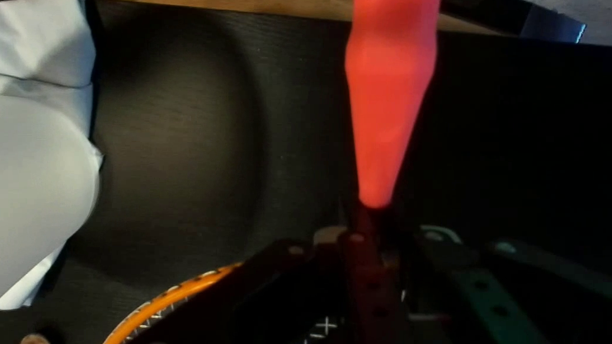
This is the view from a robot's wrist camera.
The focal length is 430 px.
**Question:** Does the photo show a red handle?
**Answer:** yep

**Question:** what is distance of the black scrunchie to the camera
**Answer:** This photo doesn't show any black scrunchie.

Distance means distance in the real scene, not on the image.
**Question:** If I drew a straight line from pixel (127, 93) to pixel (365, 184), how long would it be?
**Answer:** 350mm

